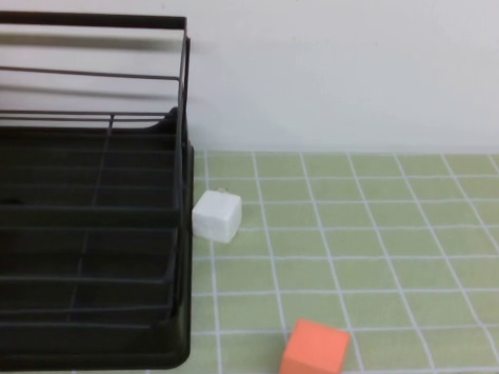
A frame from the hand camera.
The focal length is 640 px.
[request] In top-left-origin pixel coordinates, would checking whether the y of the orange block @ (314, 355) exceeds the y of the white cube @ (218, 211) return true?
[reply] Yes.
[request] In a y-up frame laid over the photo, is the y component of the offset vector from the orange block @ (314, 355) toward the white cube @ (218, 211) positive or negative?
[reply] Positive.
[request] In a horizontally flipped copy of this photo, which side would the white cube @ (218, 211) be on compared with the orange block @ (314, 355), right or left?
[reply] Right.
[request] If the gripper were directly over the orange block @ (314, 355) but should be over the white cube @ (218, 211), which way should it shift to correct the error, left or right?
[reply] Left.
